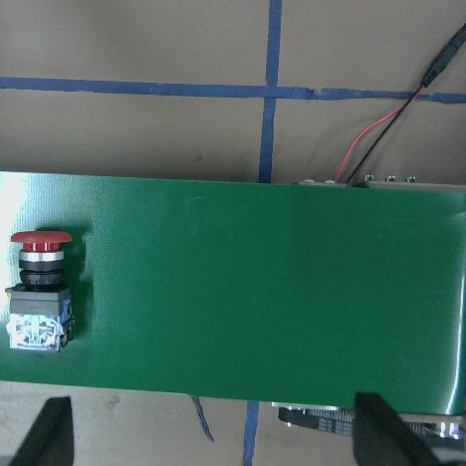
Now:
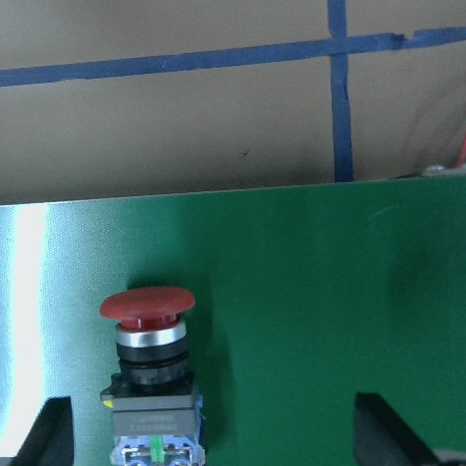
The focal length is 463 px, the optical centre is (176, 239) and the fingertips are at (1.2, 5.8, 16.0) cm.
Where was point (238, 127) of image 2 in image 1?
[196, 139]
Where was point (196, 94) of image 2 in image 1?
[170, 112]
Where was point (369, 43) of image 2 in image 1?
[291, 92]
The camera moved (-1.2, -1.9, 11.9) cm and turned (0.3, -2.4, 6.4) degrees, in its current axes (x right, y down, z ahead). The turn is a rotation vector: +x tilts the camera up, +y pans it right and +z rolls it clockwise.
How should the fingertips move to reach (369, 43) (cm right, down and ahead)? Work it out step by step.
In image 1: (291, 92)
Lens distortion: small
Corrected for the turn = (291, 92) rotated by (-0.3, 2.4, -6.4) degrees = (294, 80)
Parallax in x = 294 − 369 = -75 px
Pixels from centre = 294 − 176 = 118 px
Depth = (focal length × move right − pixels from centre × move ahead) ÷ parallax = (463 × (-1.2) − 118 × 11.9) ÷ (-75) = (-555.6 − 1404.2) ÷ (-75) = -1959.8 ÷ (-75) = 26.1 cm
Right of the camera = (x − centre x) × depth ÷ focal length = (369 − 176) × 26.1 ÷ 463 = 10.9 cm
Down from the camera = (y − centre y) × depth ÷ focal length = (43 − 239) × 26.1 ÷ 463 = -11.0 cm
Offset = (right, down, depth) − fingertips = (10.9, -11.0, 26.1) − (1.2, 5.8, 16.0) = (9.7, -16.8, 10.1) cm
Between the fingers? no
